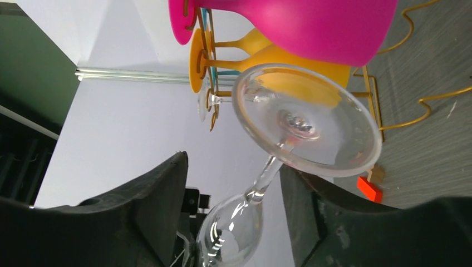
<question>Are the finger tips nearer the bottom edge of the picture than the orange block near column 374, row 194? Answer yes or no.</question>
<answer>No.</answer>
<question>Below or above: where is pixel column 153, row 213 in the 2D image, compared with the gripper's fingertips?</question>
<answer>Below.</answer>
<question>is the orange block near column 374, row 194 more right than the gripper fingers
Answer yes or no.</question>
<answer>Yes.</answer>
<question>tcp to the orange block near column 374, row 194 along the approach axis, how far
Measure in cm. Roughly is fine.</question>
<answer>Around 12 centimeters.</answer>
